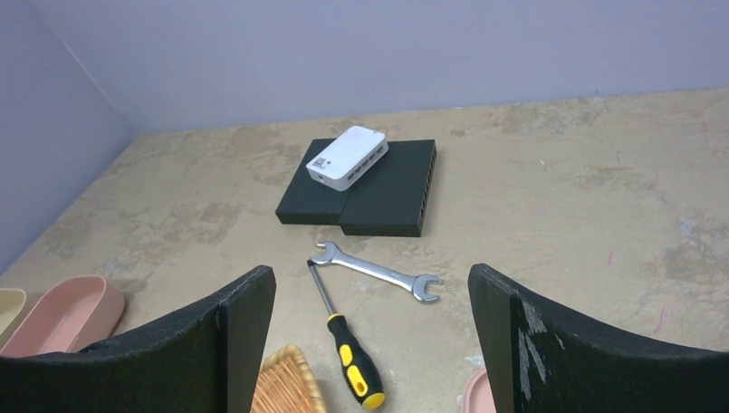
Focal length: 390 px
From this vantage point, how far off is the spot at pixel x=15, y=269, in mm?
roughly 646 mm

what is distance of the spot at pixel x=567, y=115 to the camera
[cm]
roughly 55.6 cm

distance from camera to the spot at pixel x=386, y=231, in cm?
roughly 47.9 cm

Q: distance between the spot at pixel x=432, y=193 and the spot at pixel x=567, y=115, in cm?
roughly 23.5 cm

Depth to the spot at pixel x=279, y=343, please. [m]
roughly 0.421 m

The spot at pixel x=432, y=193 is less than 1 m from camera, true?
yes

